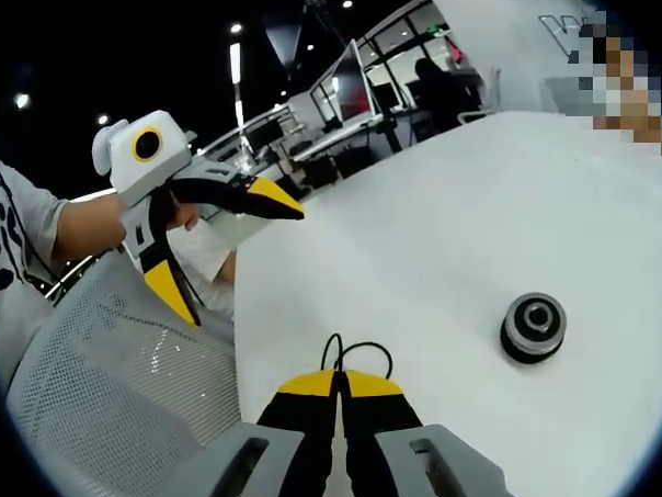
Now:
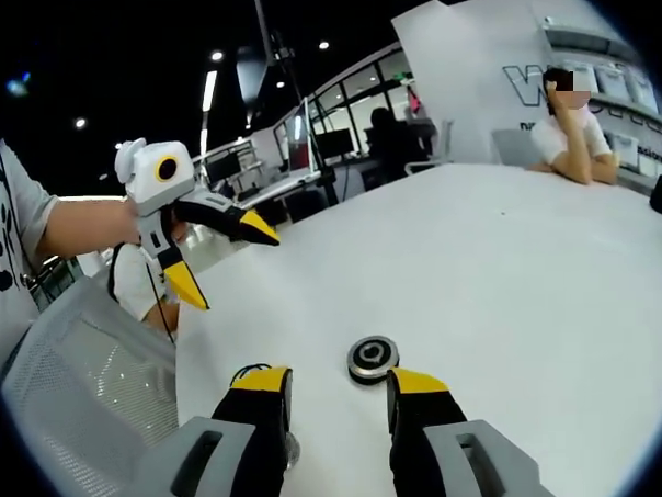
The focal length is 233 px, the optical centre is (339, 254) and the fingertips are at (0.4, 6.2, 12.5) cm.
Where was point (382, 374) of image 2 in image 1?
[553, 347]
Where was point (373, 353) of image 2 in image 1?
[540, 318]
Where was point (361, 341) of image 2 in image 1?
[520, 301]
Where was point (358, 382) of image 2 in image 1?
[516, 360]
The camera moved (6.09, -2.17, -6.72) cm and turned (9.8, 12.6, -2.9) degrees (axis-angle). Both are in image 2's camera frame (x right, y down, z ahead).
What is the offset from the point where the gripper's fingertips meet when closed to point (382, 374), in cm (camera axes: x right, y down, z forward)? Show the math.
Match in image 1: (553, 347)
Lens distortion: too large to triangulate
Depth ≈ 15.6 cm
Right of the camera ≈ 3.2 cm
Down from the camera ≈ 9.0 cm
Offset = (right, down, depth) - fingertips = (3.2, 9.0, 15.6) - (0.4, 6.2, 12.5) = (2.8, 2.8, 3.1) cm
Between the fingers? no
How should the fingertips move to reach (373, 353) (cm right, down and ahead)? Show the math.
Match in image 1: (540, 318)
Lens distortion: too large to triangulate
Depth ≈ 17.1 cm
Right of the camera ≈ 2.6 cm
Down from the camera ≈ 7.8 cm
Offset = (right, down, depth) - fingertips = (2.6, 7.8, 17.1) - (0.4, 6.2, 12.5) = (2.2, 1.6, 4.6) cm
Between the fingers? no
